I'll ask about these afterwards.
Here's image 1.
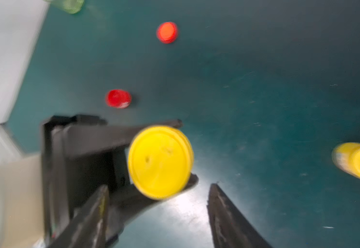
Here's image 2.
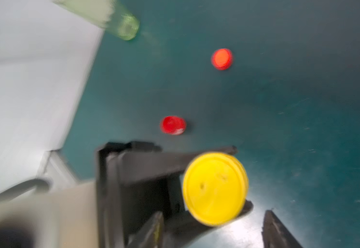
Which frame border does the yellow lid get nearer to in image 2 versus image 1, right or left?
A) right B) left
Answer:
A
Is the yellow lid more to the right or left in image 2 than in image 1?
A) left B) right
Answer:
B
